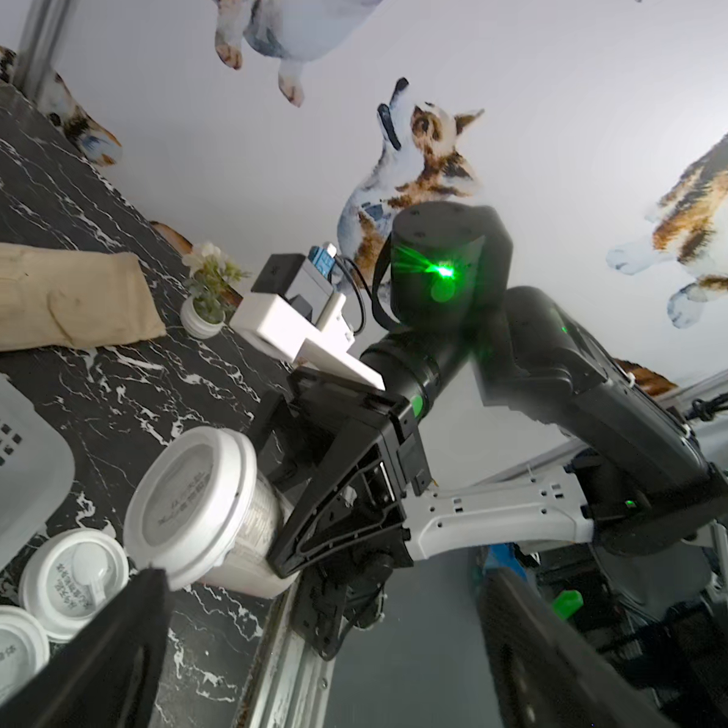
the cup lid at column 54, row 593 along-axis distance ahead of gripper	5 inches
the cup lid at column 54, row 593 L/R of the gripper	Left
